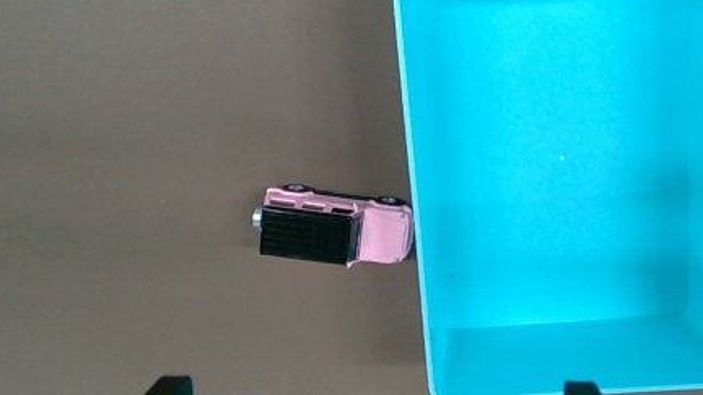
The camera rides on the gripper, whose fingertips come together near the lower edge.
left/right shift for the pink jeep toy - left: 3.1 inches
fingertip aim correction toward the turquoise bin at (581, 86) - right: 5.7 inches / up: 3.2 inches
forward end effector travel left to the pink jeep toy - 13.4 inches
